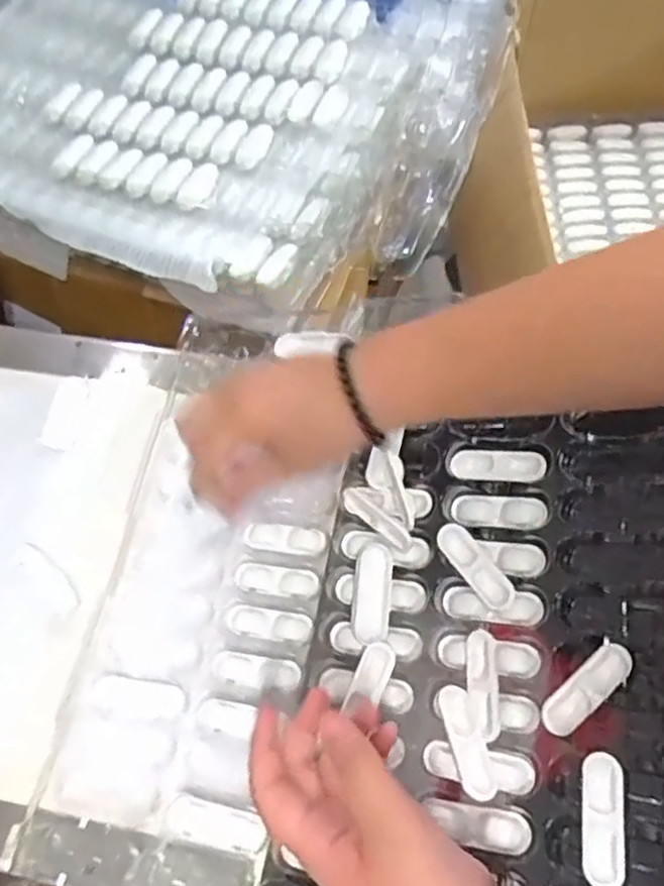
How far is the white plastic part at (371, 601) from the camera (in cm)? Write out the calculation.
Edges: (373, 542), (368, 645)
Physical span: about 6.9 cm
Span in pixels = sqrt((373 - 368)^2 + (645 - 542)^2) = 103 px
Focal length: about 670 px
Distance = focal length * physical span / span in pixels = 670 * 6.9 / 103 = 44.9 cm
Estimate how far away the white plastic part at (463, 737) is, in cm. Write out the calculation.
Edges: (450, 686), (484, 801)
Physical span: about 7.0 cm
Span in pixels = sqrt((484 - 450)^2 + (801 - 686)^2) = 120 px
Distance = focal length * physical span / span in pixels = 670 * 7.0 / 120 = 39.1 cm
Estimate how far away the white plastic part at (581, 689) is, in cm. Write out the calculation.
Edges: (627, 650), (546, 730)
Physical span: about 6.5 cm
Span in pixels = sqrt((627 - 546)^2 + (730 - 650)^2) = 114 px
Distance = focal length * physical span / span in pixels = 670 * 6.5 / 114 = 38.2 cm
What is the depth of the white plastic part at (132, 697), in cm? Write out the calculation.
Edges: (91, 692), (184, 707)
Physical span: about 6.5 cm
Span in pixels = sqrt((184 - 91)^2 + (707 - 692)^2) = 94 px
Distance = focal length * physical span / span in pixels = 670 * 6.5 / 94 = 46.3 cm
